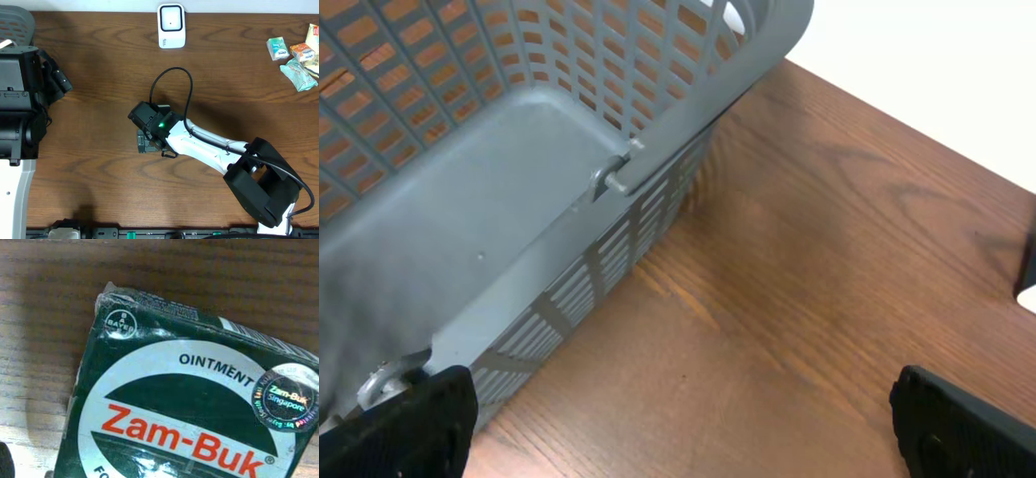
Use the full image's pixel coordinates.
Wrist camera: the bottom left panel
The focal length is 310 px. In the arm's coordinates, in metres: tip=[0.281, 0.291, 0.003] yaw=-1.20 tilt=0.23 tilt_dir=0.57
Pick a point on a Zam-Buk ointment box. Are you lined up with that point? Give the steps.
Zam-Buk ointment box: at (190, 420)
Spot straight below the gripper: (159, 466)
Error right in the picture ≈ 0.009 m
Error up in the picture ≈ 0.017 m
Picture right, in the arm's axes = (cos(yaw), sin(yaw)) = (cos(-1.20), sin(-1.20)) = (0.362, -0.932)
Picture up, in the arm's axes = (-sin(yaw), cos(yaw)) = (0.932, 0.362)
Move = error right × picture right + error up × picture up = 0.009 × (0.362, -0.932) + 0.017 × (0.932, 0.362) = (0.019, -0.002) m
Goal = tip + move = (0.281, 0.291) + (0.019, -0.002) = (0.300, 0.289) m
Distance to move = √(0.019² + (-0.002)²) = 0.019 m
Lined up (within 0.02 m)? 0.019 < 0.02, so yes
